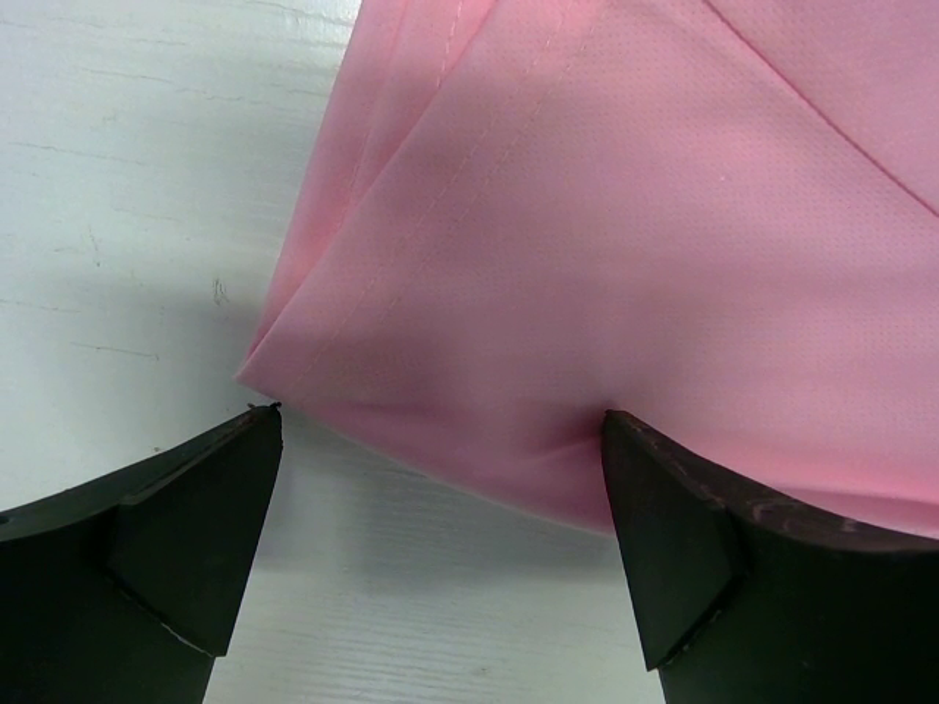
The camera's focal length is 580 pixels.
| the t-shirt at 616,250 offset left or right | right: 4.2 cm |
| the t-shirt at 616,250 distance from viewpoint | 13.3 cm |
